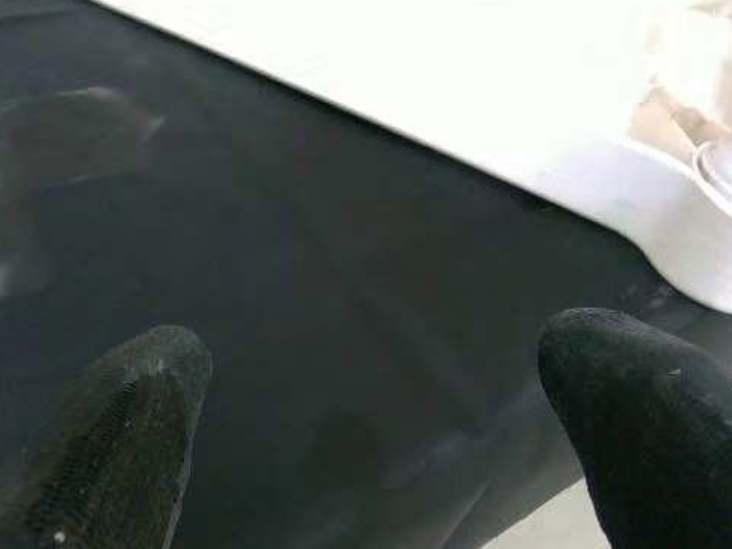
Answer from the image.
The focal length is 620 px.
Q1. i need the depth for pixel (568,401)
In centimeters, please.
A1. 9.4 centimeters from the camera.

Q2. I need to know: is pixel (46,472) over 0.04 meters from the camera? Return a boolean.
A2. true

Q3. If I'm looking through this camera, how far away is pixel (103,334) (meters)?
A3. I'd say 0.196 meters.

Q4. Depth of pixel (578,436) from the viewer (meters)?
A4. About 0.090 meters from the camera.

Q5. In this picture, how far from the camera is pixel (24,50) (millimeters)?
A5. Roughly 289 millimeters from the viewpoint.

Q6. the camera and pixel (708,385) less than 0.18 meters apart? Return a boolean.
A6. true

